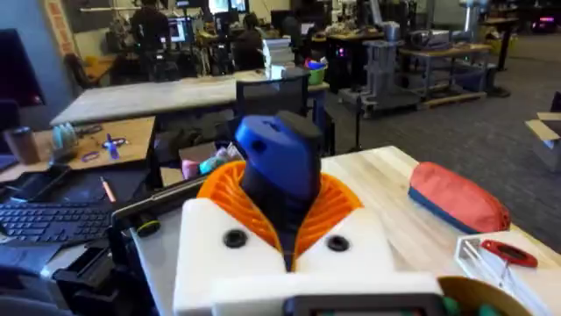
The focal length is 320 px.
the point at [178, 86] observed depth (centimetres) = 258
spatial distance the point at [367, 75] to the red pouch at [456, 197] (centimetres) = 387
